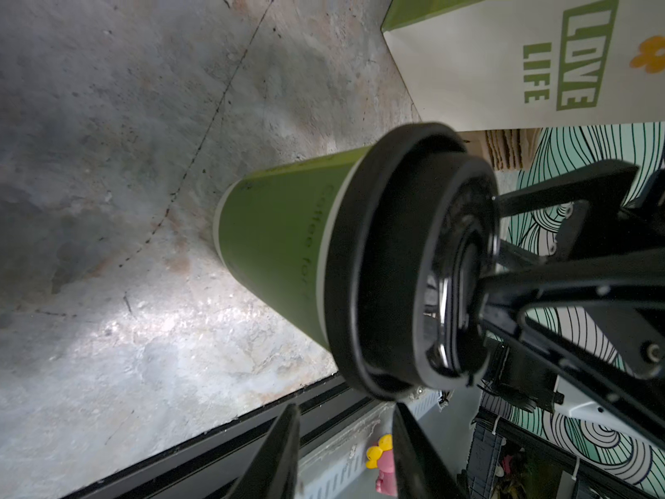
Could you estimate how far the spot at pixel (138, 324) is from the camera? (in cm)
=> Seen from the camera, the spot at pixel (138, 324) lies at a depth of 13.5cm.
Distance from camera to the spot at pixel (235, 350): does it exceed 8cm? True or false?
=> true
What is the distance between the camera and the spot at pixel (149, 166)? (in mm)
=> The spot at pixel (149, 166) lies at roughly 128mm from the camera.
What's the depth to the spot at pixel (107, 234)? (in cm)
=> The spot at pixel (107, 234) has a depth from the camera of 12.2cm.
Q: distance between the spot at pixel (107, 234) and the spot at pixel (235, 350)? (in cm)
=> Between the spot at pixel (107, 234) and the spot at pixel (235, 350), the distance is 8.8cm.
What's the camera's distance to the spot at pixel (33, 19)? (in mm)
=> Relative to the camera, the spot at pixel (33, 19) sits at a depth of 100mm.
